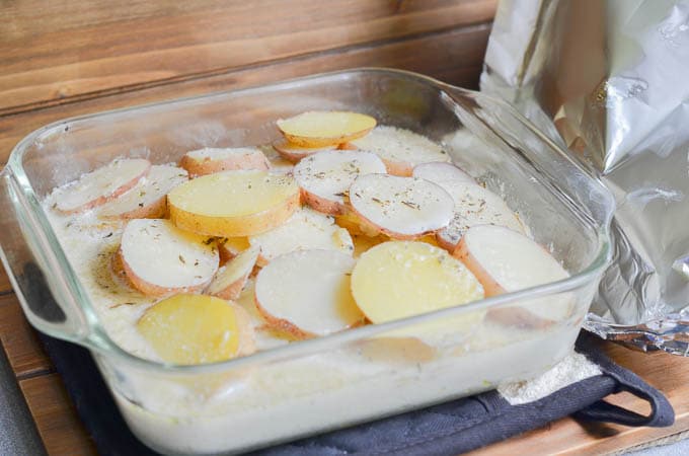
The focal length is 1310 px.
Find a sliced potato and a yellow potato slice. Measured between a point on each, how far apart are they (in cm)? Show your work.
Sliced potato: at (410, 281), depth ≈ 57.6 cm
Yellow potato slice: at (233, 203), depth ≈ 62.8 cm
Gap across the image ≈ 9.0 cm
Depth gap = 62.8 - 57.6 = 5.2 cm
Distance = sqrt(gap across the image^2 + depth gap^2) = sqrt(9.0^2 + 5.2^2) = 10.4 cm
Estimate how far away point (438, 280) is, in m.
0.58
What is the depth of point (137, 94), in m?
0.75
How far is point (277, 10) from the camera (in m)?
0.77
